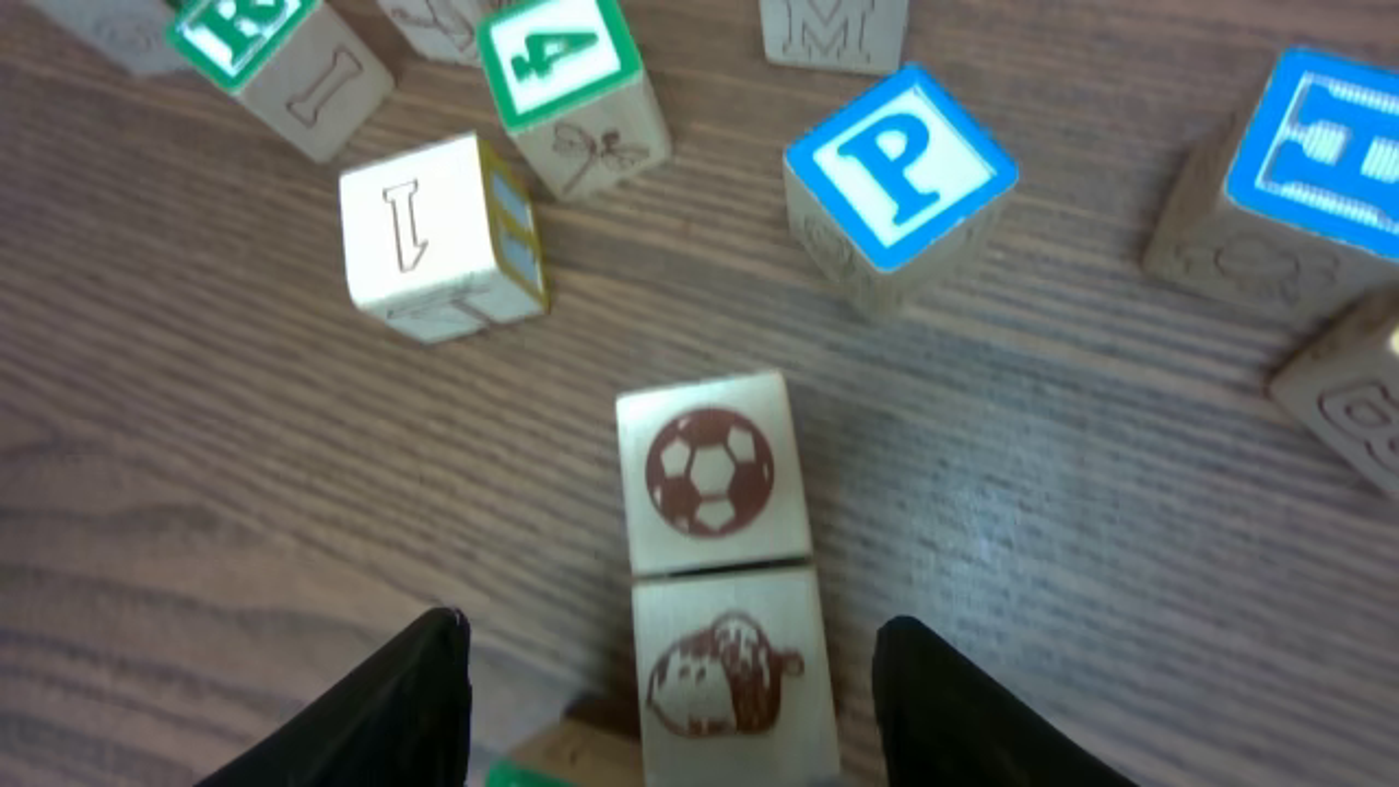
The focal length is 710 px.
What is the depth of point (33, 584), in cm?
16.9
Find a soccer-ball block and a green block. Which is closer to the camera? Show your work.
Soccer-ball block: pixel (711, 471), depth ≈ 11.7 cm
Green block: pixel (560, 55), depth ≈ 14.0 cm
Depths: 11.7 < 14.0
Closer to the camera: soccer-ball block
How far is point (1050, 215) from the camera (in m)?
0.147
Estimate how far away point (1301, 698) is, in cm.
12.0
